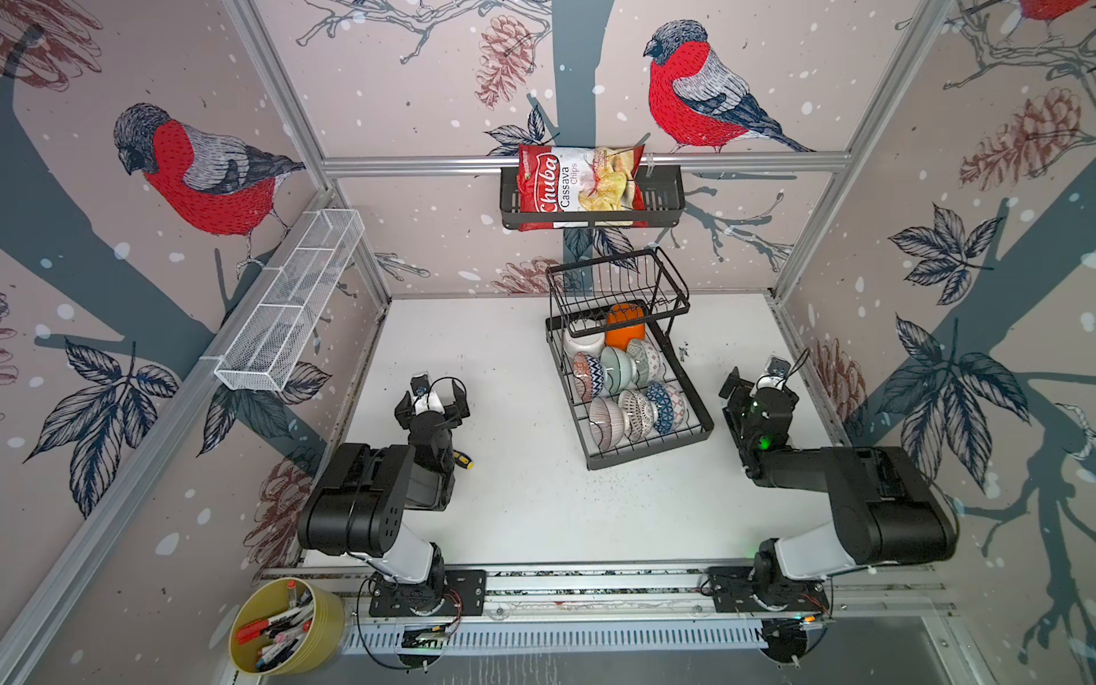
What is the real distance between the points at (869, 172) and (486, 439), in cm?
104.4
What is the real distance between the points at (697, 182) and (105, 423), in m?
1.125
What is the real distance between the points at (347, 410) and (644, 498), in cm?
75.2
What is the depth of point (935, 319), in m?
0.732
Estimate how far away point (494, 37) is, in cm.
79.1
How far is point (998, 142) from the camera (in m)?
0.627
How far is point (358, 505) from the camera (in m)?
0.459
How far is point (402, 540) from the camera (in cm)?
56.1
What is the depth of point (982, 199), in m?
0.654
